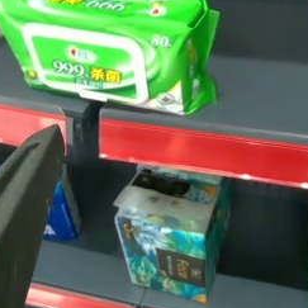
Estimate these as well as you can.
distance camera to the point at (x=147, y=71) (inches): 14
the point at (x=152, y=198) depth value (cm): 60
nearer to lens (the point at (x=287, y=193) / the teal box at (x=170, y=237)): teal box at (x=170, y=237)
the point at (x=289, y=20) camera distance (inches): 21
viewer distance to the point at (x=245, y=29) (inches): 21
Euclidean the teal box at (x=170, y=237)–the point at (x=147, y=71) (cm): 28
